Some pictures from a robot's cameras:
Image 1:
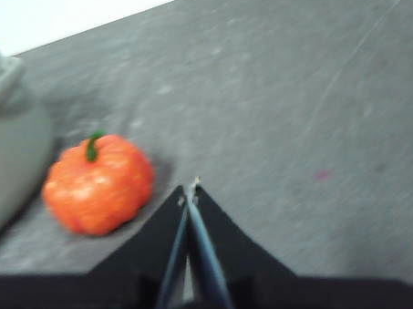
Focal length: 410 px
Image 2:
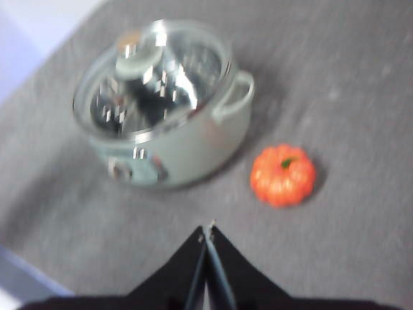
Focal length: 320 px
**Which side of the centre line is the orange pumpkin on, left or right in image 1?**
Left

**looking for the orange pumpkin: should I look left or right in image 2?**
Right

